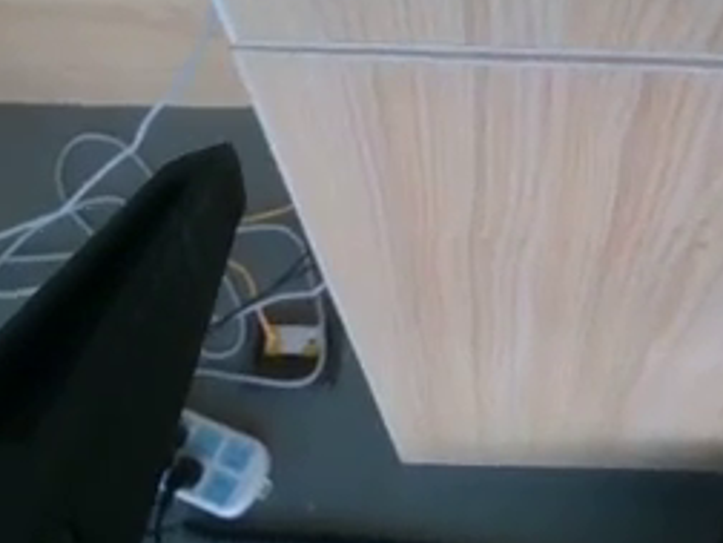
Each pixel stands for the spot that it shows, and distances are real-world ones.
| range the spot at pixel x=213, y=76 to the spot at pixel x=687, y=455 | 663 millimeters |
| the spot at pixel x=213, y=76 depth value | 1123 millimeters |
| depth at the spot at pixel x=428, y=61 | 365 millimeters |
